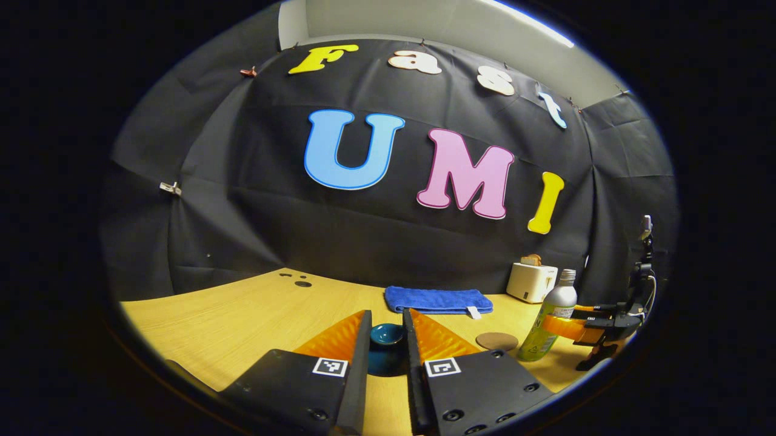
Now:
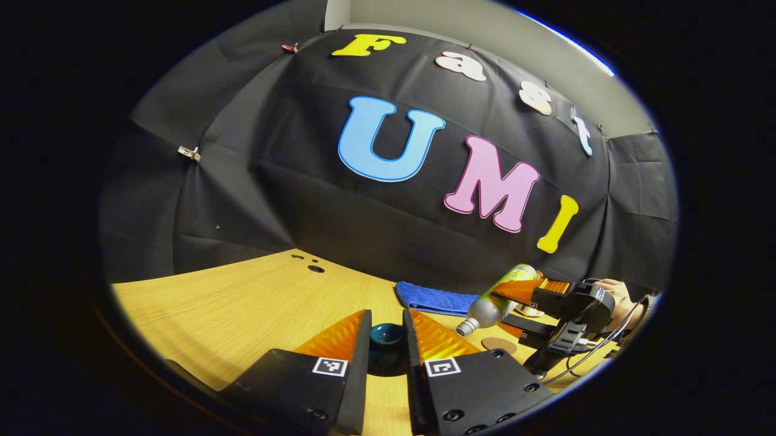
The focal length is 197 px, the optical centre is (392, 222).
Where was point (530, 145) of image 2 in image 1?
[498, 127]
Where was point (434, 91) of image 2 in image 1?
[390, 92]
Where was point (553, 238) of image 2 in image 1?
[544, 218]
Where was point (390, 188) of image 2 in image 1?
[360, 195]
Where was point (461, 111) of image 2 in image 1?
[420, 107]
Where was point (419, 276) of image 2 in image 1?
[407, 278]
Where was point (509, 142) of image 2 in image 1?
[475, 128]
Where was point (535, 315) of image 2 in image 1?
[539, 302]
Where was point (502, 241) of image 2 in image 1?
[488, 230]
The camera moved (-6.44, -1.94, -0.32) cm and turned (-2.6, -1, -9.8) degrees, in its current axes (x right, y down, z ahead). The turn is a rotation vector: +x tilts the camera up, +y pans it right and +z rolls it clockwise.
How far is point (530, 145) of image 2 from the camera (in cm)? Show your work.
Match in image 1: (498, 127)
Lens distortion: too large to triangulate
Estimated depth ≈ 65.8 cm
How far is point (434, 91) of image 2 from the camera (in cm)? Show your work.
Match in image 1: (390, 92)
Lens distortion: too large to triangulate
Estimated depth ≈ 61.9 cm
